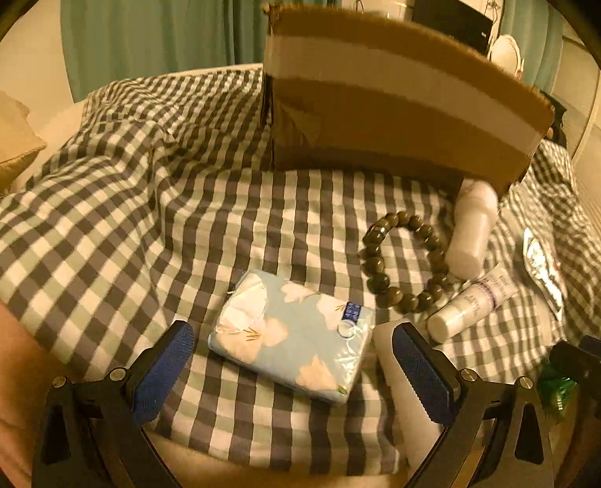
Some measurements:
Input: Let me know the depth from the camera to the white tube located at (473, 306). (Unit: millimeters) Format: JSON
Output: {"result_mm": 127}
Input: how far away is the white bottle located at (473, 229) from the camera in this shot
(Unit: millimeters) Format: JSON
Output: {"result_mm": 152}
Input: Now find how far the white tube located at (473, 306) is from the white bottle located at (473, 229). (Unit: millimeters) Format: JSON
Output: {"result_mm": 61}
